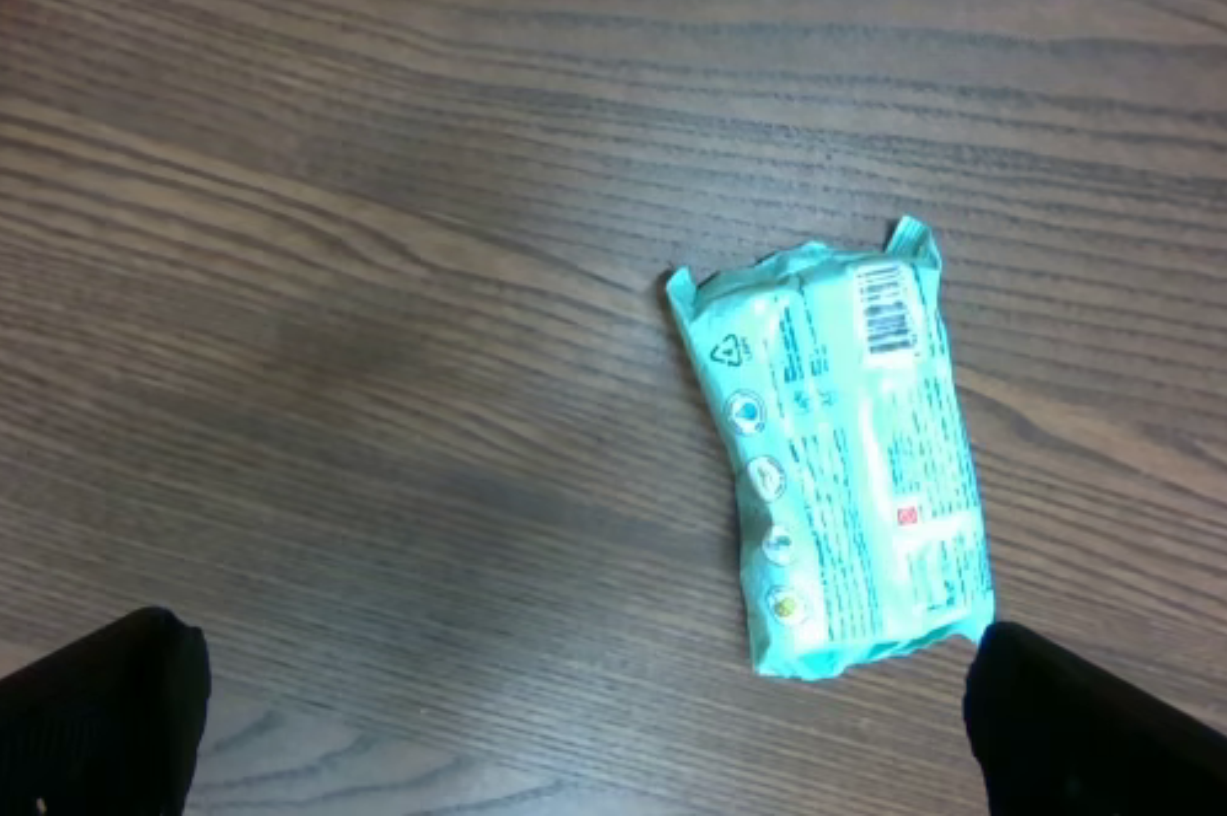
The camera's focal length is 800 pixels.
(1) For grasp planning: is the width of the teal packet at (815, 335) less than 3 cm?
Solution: No
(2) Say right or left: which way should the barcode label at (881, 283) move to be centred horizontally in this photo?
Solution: Left
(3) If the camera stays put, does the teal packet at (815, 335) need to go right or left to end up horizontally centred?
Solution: Left
